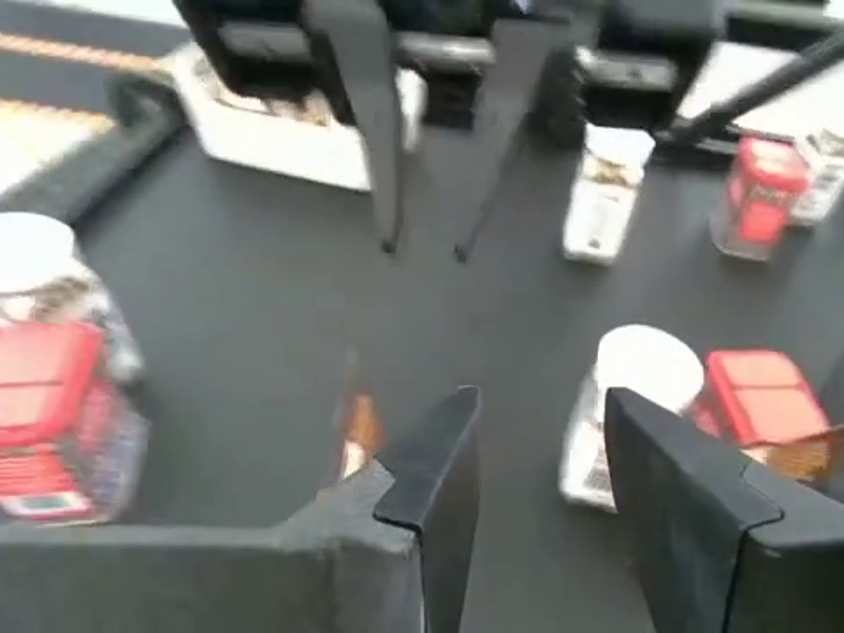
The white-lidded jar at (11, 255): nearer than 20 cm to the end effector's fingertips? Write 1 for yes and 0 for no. 0
